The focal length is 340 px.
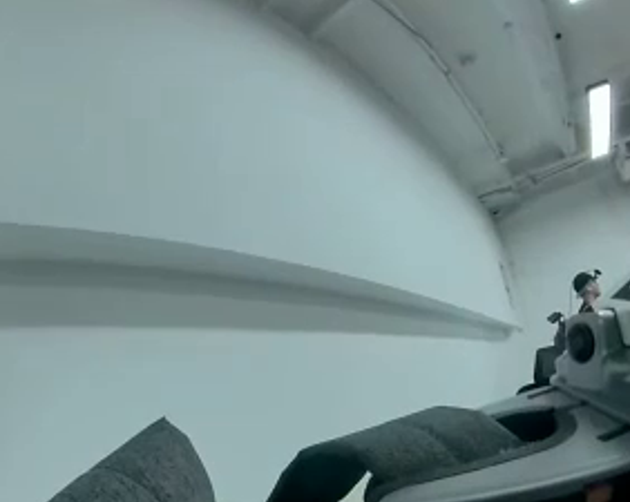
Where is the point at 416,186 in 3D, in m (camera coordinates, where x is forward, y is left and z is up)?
(2.153, -0.595, 0.387)

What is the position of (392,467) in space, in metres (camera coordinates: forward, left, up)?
(0.123, -0.037, -0.084)

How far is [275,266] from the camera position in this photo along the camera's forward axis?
939 mm

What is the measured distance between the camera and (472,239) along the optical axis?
2905 mm

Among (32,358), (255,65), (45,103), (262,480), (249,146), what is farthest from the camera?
(255,65)

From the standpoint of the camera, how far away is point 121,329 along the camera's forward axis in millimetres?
630

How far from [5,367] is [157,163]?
1.769ft

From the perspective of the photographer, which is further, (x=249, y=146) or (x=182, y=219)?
(x=249, y=146)

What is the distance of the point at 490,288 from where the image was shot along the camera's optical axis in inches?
114.68

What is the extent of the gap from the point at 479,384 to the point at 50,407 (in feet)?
9.245

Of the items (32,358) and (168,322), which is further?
(168,322)

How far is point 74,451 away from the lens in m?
0.441

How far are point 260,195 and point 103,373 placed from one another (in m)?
0.618

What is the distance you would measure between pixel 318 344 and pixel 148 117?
83.9cm

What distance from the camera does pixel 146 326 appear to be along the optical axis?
67.9 centimetres

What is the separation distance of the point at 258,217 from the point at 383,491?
82.6 centimetres

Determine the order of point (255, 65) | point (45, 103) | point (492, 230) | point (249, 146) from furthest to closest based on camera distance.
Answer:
point (492, 230)
point (255, 65)
point (249, 146)
point (45, 103)

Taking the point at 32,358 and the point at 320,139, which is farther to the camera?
the point at 320,139

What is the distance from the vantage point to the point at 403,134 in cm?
239.2

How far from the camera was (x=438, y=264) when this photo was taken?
76.83 inches

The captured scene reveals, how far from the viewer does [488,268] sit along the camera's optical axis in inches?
121.11

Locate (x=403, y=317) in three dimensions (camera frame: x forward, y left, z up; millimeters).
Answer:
(1710, -439, -309)

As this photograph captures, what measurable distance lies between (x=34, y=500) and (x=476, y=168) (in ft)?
13.346
